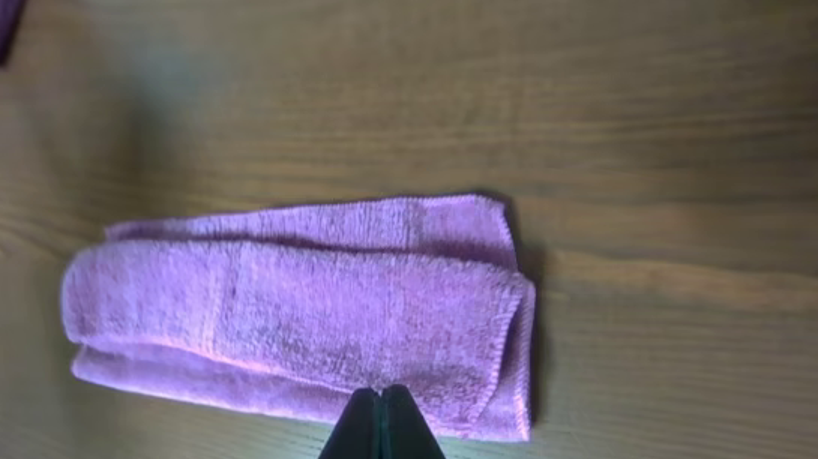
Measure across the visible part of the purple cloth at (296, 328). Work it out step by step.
Real size ≈ 12.2 cm
Edges: (293, 417), (301, 208)
Size in pixels = sqrt((301 - 293)^2 + (417 - 208)^2) = 209 px
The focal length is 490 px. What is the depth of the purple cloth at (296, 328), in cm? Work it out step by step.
Depth = focal length * real size / size in pixels = 490 * 12.2 / 209 = 28.6 cm
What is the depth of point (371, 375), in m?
0.259
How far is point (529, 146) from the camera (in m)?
0.249
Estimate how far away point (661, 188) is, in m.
0.222
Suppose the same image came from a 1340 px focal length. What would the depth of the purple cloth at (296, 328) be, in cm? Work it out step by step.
Depth = focal length * real size / size in pixels = 1340 * 12.2 / 209 = 78.2 cm
